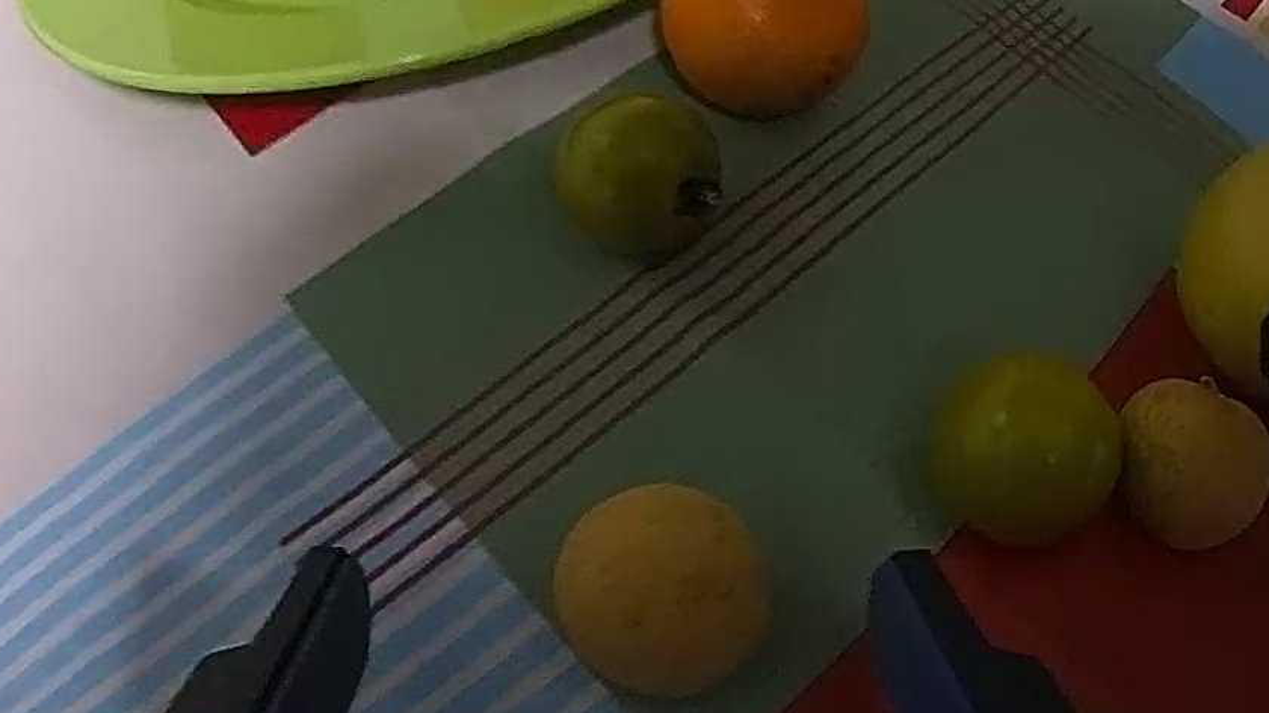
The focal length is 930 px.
Suppose the small yellow fruit near [1197, 462] and the dark green fruit near [638, 172] swapped spots. In the image, which side of the small yellow fruit near [1197, 462] would the dark green fruit near [638, 172] then be on: left or right?
Answer:
right
Is the list [the dark green fruit near [638, 172], the small yellow fruit near [1197, 462]] already sorted by image x from smallest to largest, with x growing rightward?
Answer:
yes
